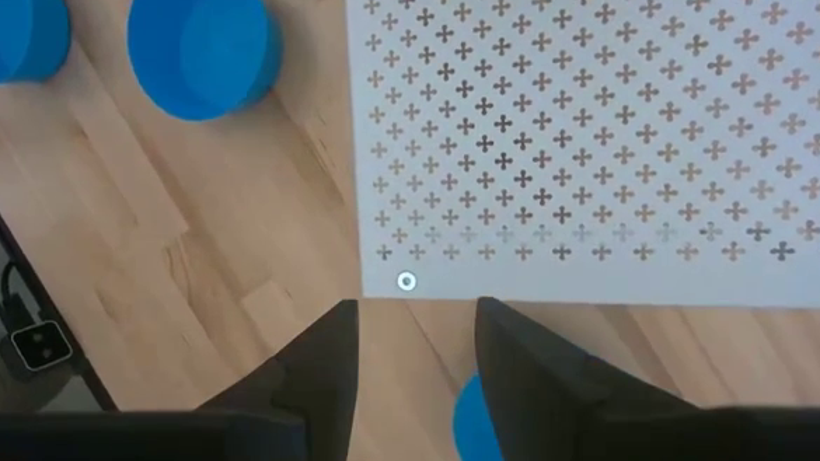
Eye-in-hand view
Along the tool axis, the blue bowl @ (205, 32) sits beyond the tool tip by 308 mm.
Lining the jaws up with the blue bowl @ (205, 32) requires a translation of 152 mm left and 85 mm up.
